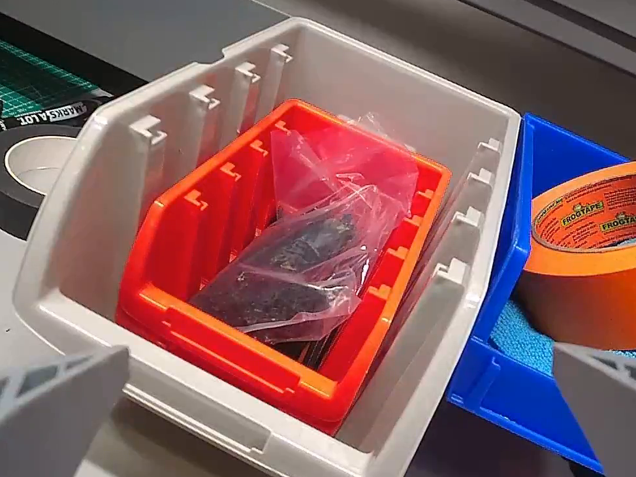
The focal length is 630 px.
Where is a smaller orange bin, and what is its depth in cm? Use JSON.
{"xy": [199, 226], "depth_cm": 26.0}
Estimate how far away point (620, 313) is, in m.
0.243
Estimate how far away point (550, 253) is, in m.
0.269
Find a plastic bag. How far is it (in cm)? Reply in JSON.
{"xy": [344, 185], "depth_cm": 34.5}
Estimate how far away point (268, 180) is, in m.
0.326
